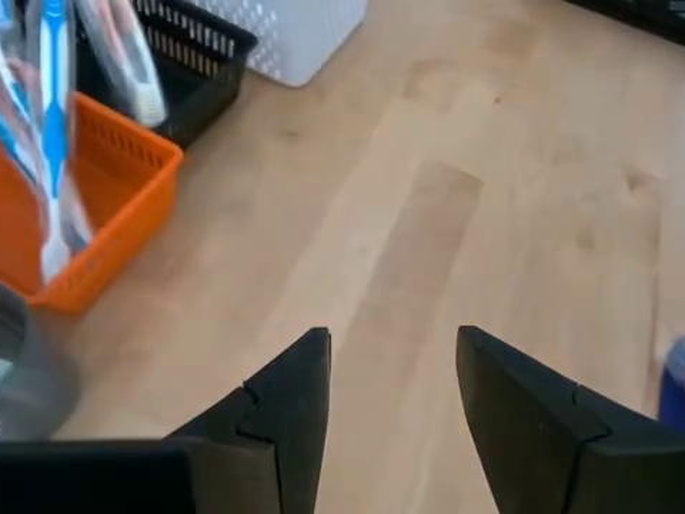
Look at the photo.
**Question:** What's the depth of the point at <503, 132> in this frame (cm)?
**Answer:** I'd say 38.0 centimetres.

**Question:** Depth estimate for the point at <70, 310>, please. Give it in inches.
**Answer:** Roughly 10.0 inches.

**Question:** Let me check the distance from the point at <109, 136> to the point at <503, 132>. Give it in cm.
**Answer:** About 29.3 centimetres apart.

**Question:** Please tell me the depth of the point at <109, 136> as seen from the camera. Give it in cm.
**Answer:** 27.8 centimetres, roughly.

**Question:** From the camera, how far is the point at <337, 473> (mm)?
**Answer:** 243 millimetres or so.

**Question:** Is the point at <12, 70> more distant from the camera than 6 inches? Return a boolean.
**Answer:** True

